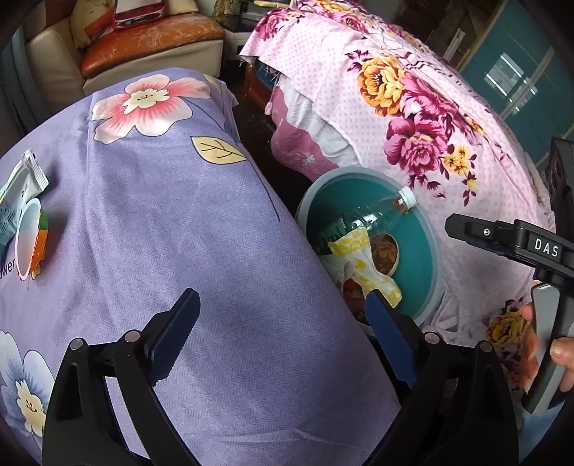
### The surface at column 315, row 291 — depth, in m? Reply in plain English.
From where the picture was taken, the surface at column 315, row 291 is about 0.155m away.

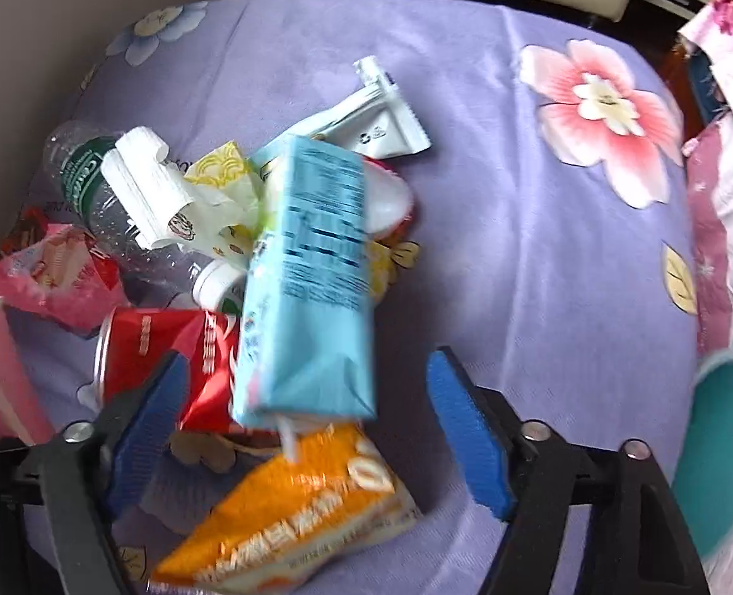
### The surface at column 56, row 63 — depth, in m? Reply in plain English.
From where the picture was taken, the surface at column 56, row 63 is about 0.310m away.

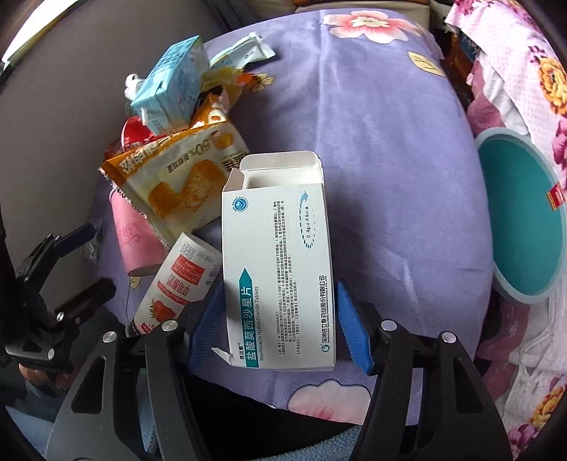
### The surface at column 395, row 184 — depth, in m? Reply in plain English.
From where the picture was taken, the surface at column 395, row 184 is about 0.148m away.

